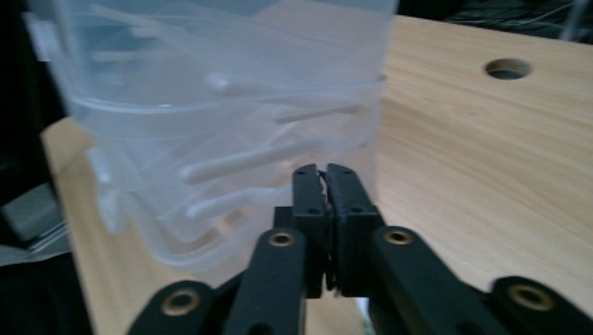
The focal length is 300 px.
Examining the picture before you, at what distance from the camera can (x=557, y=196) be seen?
24.8 centimetres

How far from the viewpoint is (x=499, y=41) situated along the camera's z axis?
0.414 m

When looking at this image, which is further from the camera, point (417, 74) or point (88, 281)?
point (417, 74)

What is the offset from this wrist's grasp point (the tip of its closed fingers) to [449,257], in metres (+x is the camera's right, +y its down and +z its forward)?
(0.111, 0.061, 0.123)

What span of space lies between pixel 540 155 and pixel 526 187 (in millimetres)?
44

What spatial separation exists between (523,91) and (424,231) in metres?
0.221

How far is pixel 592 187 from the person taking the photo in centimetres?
24.7

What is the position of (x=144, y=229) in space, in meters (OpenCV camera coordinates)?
(-0.160, 0.065, 0.321)

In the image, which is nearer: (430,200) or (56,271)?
(430,200)

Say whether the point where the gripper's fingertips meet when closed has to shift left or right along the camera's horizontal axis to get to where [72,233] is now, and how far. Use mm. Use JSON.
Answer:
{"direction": "left", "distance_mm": 269}

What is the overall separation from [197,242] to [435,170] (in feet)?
0.795

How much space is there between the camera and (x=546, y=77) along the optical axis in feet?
1.137

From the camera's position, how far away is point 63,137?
51.8 centimetres

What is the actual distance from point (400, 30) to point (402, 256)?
1.714 ft

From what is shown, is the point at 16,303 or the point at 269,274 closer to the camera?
the point at 269,274

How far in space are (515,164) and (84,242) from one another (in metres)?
0.452

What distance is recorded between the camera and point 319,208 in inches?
3.22

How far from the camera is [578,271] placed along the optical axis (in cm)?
20.9

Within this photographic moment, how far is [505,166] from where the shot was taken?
27.8 cm

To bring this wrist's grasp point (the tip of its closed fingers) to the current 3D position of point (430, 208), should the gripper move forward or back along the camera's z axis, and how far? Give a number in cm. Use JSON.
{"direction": "forward", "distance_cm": 15.5}

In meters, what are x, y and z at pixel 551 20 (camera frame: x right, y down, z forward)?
(1.306, -0.757, 1.536)

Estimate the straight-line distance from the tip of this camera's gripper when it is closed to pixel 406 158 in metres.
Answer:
0.226

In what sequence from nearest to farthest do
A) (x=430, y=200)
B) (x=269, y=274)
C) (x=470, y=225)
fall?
1. (x=269, y=274)
2. (x=470, y=225)
3. (x=430, y=200)

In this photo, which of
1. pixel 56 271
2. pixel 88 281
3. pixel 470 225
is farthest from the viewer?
pixel 56 271

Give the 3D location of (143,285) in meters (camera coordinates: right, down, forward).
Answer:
(-0.141, 0.109, 0.280)

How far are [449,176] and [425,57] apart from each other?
0.221 metres

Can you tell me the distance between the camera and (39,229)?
1.272 meters
